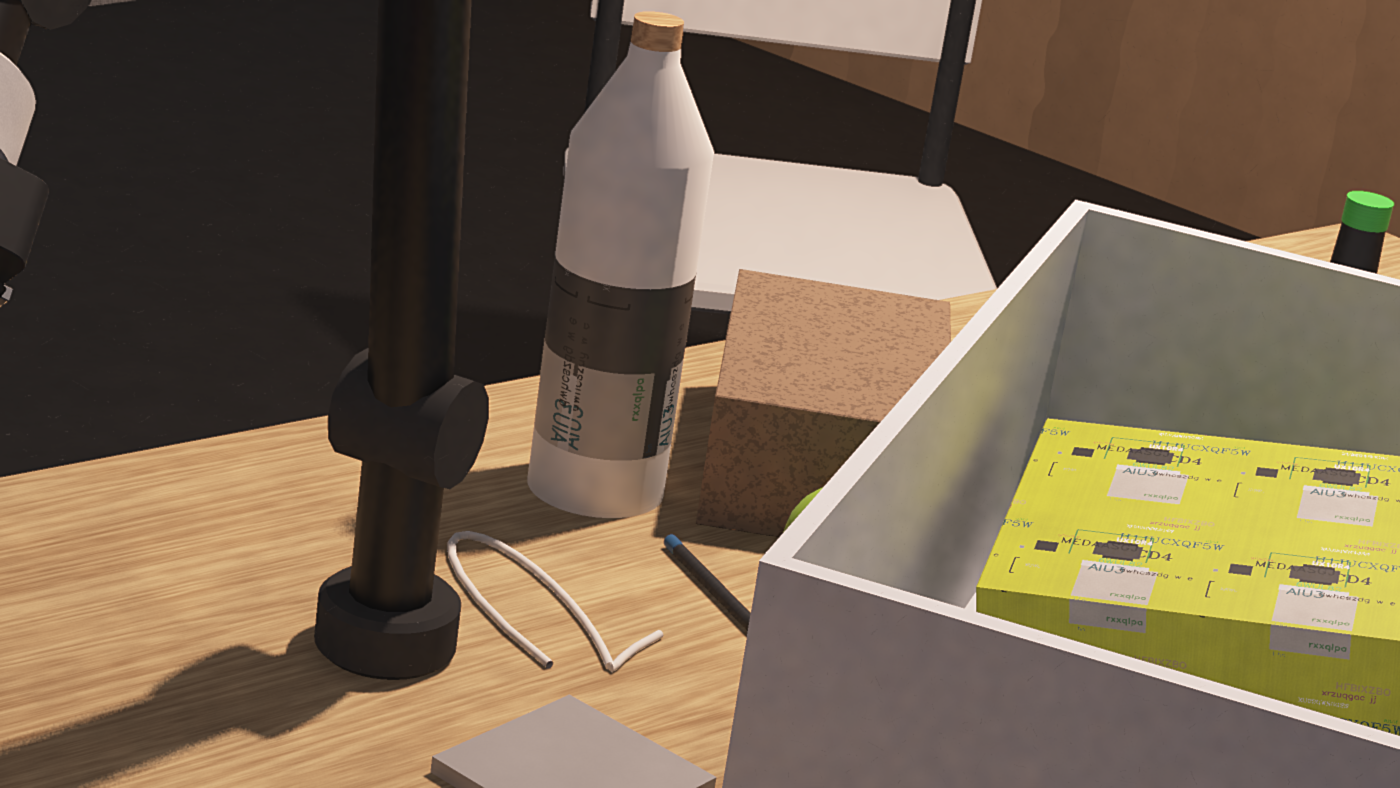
* **additional distance the box at pixel 806,389 beyond the point at 363,658:** 23 centimeters
* **distance from camera to the pen at pixel 708,580:** 160 centimeters
* **distance from camera to the bottle at pixel 622,285:** 162 centimeters
* **the point at 1182,675 camera range:** 111 centimeters
